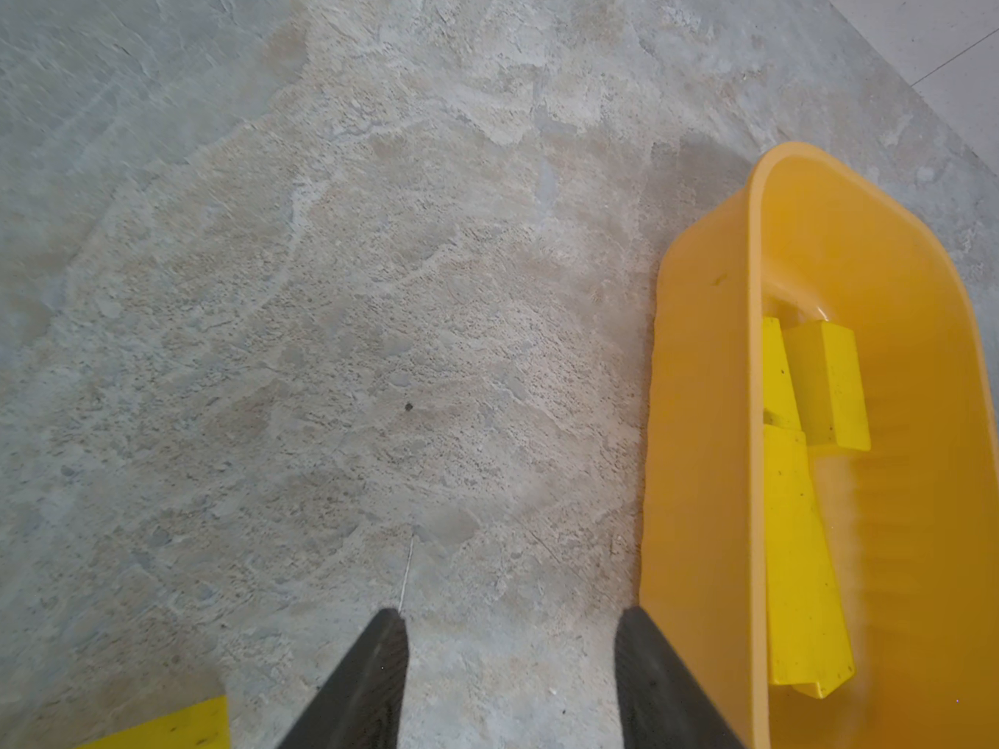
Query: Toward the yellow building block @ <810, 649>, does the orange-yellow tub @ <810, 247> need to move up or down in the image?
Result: down
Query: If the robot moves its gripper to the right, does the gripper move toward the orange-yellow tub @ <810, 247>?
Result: yes
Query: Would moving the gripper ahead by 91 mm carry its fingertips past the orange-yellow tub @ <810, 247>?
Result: no
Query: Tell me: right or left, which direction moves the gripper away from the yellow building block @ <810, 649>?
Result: left
